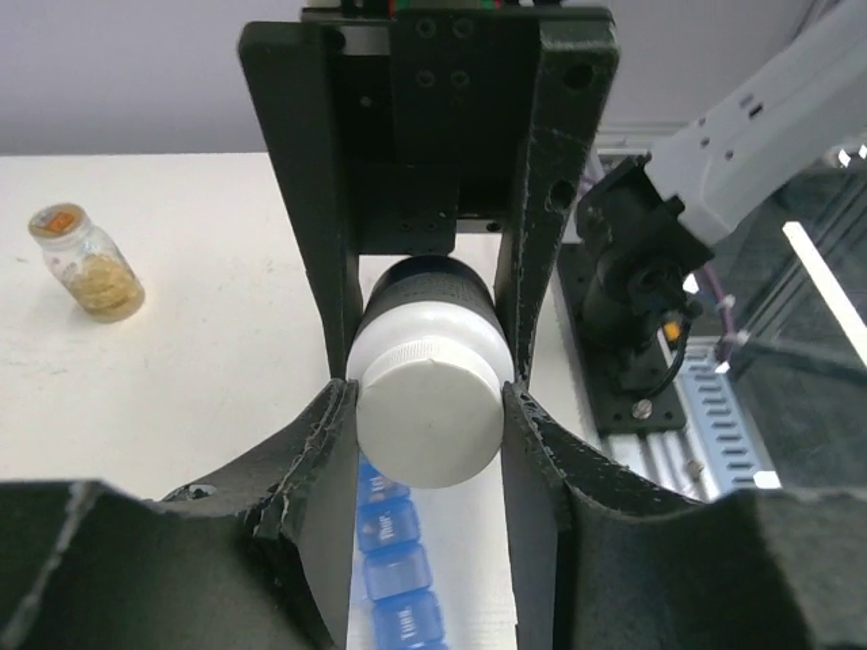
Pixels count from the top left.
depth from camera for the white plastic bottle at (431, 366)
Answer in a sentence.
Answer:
The white plastic bottle at (431, 366) sits about 13.1 cm away.
